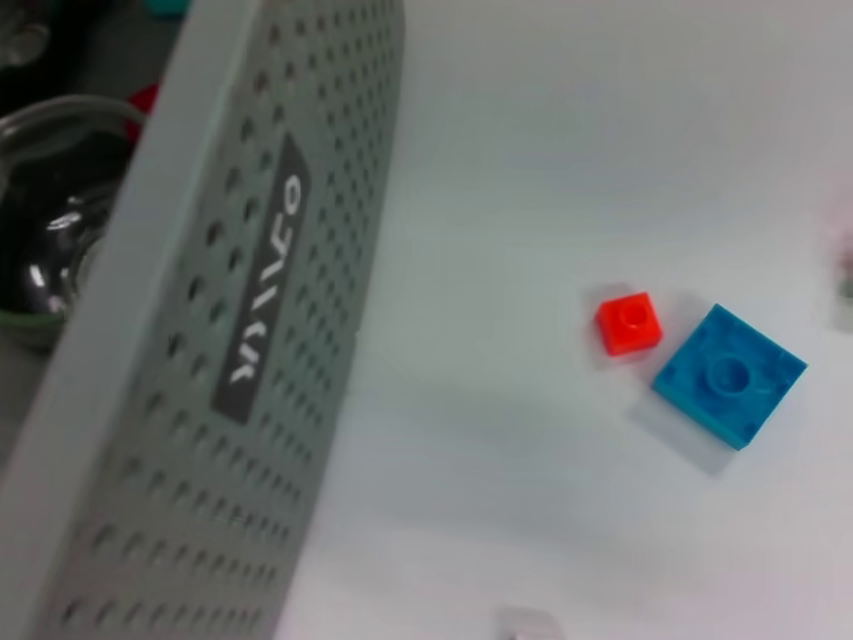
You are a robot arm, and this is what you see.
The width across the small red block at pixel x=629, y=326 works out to 1.7 centimetres.
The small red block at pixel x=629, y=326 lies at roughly 25.0 centimetres from the camera.
